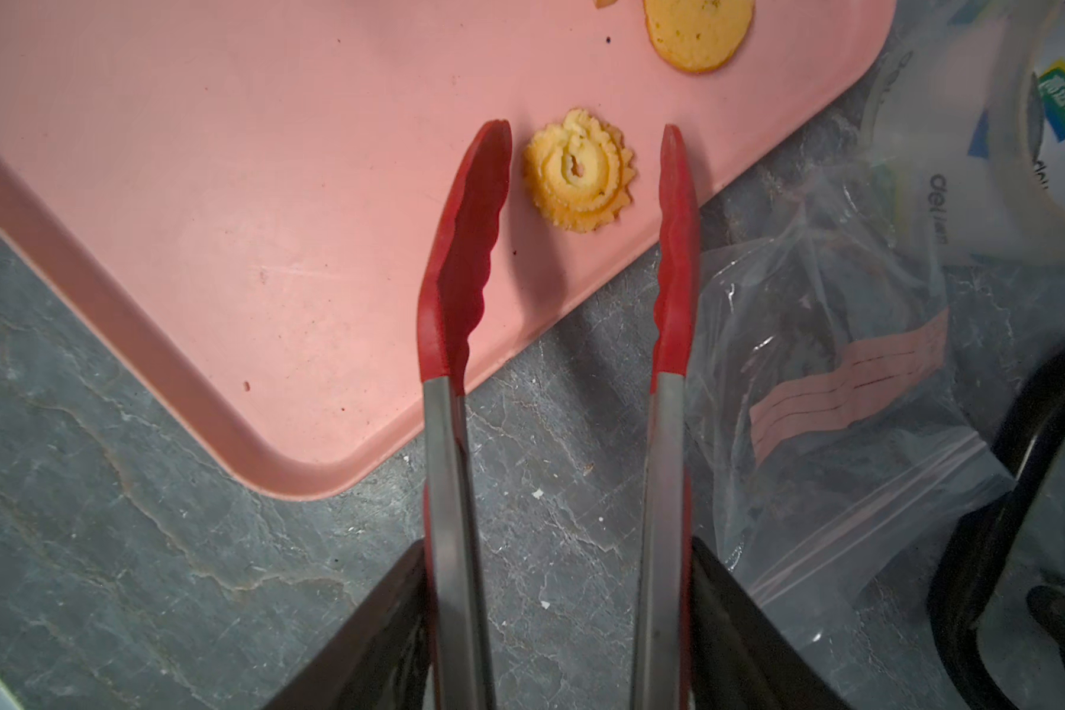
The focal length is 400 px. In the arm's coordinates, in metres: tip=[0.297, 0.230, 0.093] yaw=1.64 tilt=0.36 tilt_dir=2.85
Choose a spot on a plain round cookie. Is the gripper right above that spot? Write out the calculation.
Plain round cookie: pixel (696, 31)
Spot straight below the gripper: (536, 443)
Error right in the picture ≈ 0.059 m
Error up in the picture ≈ 0.151 m
Picture right, in the arm's axes = (cos(yaw), sin(yaw)) = (cos(1.64), sin(1.64)) = (-0.069, 0.998)
Picture up, in the arm's axes = (-sin(yaw), cos(yaw)) = (-0.998, -0.069)
Move = error right · picture right + error up · picture up = 0.059 · (-0.069, 0.998) + 0.151 · (-0.998, -0.069) = (-0.155, 0.048) m
Target = tip + move = (0.297, 0.230) + (-0.155, 0.048) = (0.142, 0.278) m
Distance to move = √((-0.155)² + 0.048²) = 0.162 m
Lined up (within 0.02 m)? 0.162 ≥ 0.02, so no
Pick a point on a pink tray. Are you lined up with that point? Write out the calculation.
Pink tray: pixel (234, 146)
Spot straight below the gripper: (536, 443)
Error right in the picture ≈ -0.109 m
Error up in the picture ≈ 0.110 m
Picture right, in the arm's axes = (cos(yaw), sin(yaw)) = (cos(1.64), sin(1.64)) = (-0.069, 0.998)
Picture up, in the arm's axes = (-sin(yaw), cos(yaw)) = (-0.998, -0.069)
Move = error right · picture right + error up · picture up = -0.109 · (-0.069, 0.998) + 0.110 · (-0.998, -0.069) = (-0.102, -0.116) m
Target = tip + move = (0.297, 0.230) + (-0.102, -0.116) = (0.195, 0.114) m
Distance to move = √((-0.102)² + (-0.116)²) = 0.154 m
Lined up (within 0.02 m)? 0.154 ≥ 0.02, so no
